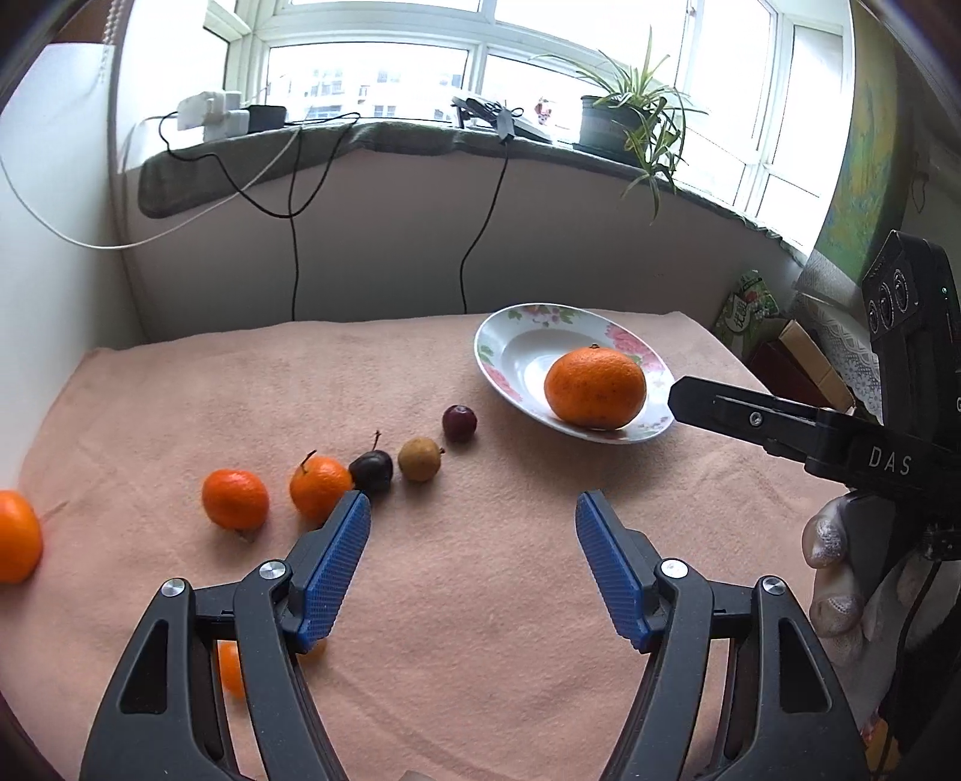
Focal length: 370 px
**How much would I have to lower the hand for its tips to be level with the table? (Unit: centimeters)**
7.6 cm

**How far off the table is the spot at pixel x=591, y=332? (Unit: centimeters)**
2.2 cm

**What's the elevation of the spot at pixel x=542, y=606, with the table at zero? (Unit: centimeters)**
0.0 cm

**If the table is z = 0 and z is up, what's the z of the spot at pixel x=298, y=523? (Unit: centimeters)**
0.0 cm

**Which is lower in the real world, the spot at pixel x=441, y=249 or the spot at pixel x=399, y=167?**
the spot at pixel x=441, y=249

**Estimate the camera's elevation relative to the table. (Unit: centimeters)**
18.8 cm

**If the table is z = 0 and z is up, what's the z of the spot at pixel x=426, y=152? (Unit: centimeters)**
15.7 cm

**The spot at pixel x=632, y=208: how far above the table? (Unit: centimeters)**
12.1 cm

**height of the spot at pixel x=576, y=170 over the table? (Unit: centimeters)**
16.0 cm

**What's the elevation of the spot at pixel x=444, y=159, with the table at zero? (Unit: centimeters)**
14.9 cm

